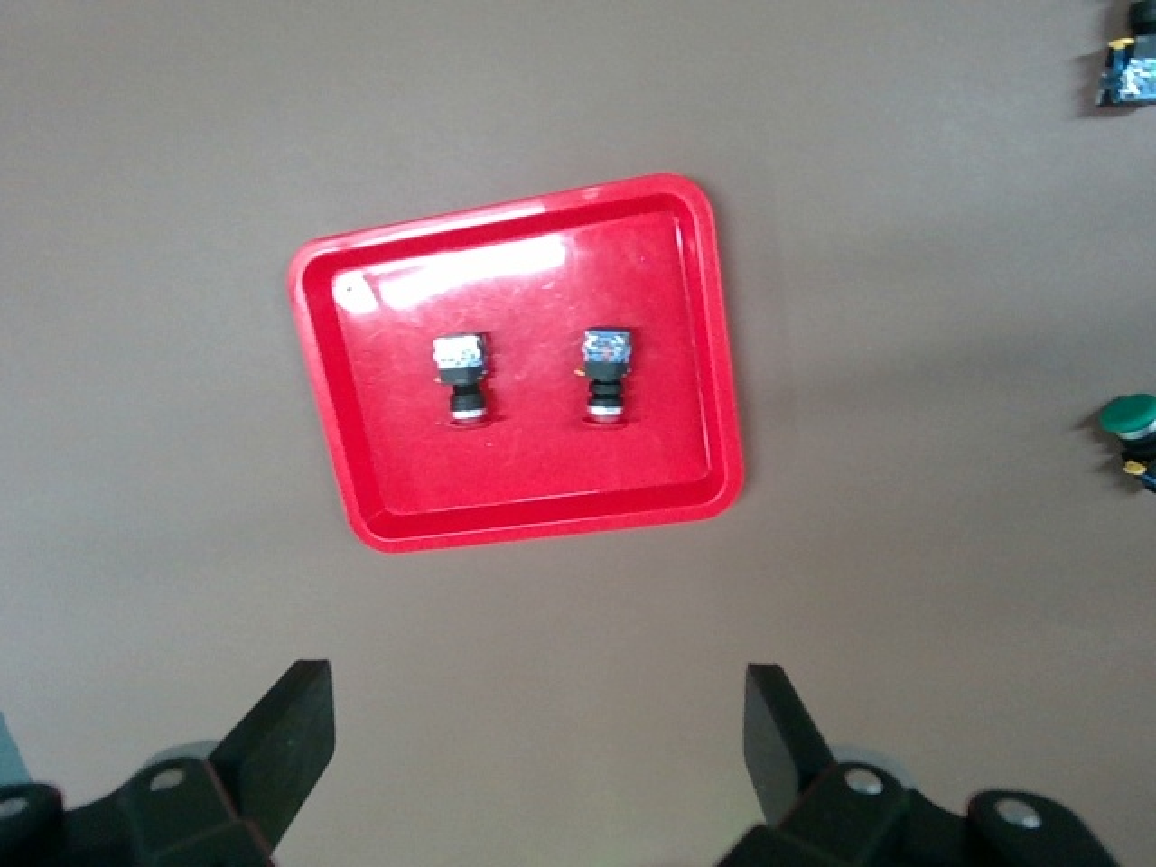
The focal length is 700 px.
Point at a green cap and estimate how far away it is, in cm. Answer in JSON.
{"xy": [1129, 416], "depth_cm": 50.7}
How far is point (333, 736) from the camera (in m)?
0.149
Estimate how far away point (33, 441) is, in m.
0.644
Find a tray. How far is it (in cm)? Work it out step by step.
Position in the image: (531, 271)
Endpoints: (316, 395), (727, 340)
Size in pixels = sqrt((727 - 316)**2 + (395 - 340)**2) = 415 px
True size ~ 33.4 cm
Depth = focal length * true size / size in pixels = 700 * 33.4 / 415 = 56.3 cm
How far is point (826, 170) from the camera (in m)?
0.512
